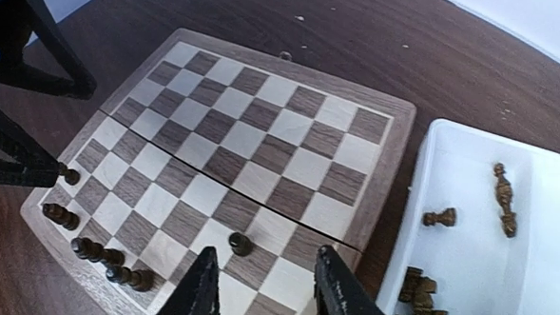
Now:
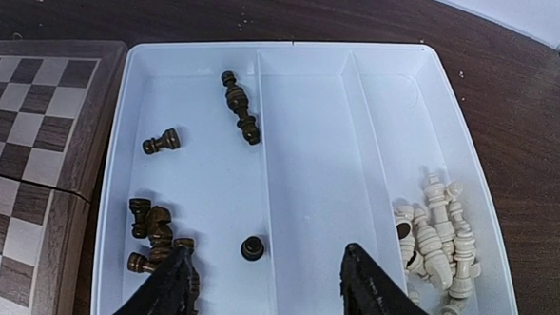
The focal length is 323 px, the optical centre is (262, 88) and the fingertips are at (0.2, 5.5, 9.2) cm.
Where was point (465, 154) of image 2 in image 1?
out of view
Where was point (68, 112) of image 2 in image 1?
[360, 166]
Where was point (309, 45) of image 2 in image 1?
out of view
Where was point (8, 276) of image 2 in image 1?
[259, 313]
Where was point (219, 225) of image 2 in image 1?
[468, 303]
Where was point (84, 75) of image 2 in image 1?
[376, 130]
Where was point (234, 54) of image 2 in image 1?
[510, 151]
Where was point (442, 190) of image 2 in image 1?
out of view
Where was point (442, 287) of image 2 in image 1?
out of view
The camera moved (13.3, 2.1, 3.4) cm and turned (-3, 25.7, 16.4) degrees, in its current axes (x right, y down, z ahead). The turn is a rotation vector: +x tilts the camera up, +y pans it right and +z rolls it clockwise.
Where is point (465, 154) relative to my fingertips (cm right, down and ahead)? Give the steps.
In image 1: out of view, so can't triangulate
Depth ≈ 21.7 cm
Right of the camera ≈ 16.1 cm
Down from the camera ≈ 5.2 cm
Offset = (right, down, depth) − fingertips = (16.1, 5.2, 21.7) − (0.2, 5.5, 9.2) = (15.9, -0.3, 12.5) cm
Between the fingers? no
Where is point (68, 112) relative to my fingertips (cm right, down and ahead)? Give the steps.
In image 1: (360, 166)
Lens distortion: too large to triangulate
Depth ≈ 22.7 cm
Right of the camera ≈ -15.5 cm
Down from the camera ≈ 1.9 cm
Offset = (right, down, depth) − fingertips = (-15.5, 1.9, 22.7) − (0.2, 5.5, 9.2) = (-15.7, -3.6, 13.5) cm
Between the fingers? no
